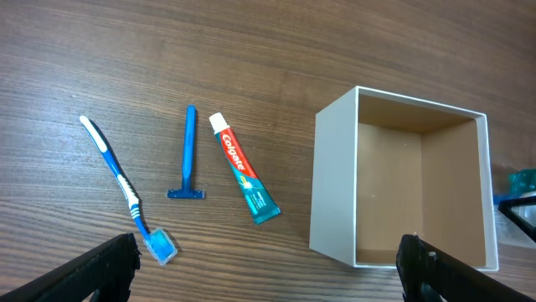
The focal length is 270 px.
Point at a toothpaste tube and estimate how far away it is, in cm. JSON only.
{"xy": [265, 210], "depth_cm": 33.5}
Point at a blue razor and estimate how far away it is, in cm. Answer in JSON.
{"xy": [185, 193], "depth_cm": 31.6}
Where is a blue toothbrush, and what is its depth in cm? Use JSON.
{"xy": [161, 247], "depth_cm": 29.9}
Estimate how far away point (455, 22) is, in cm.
49.7
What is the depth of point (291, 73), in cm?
39.0
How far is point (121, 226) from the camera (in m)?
0.302
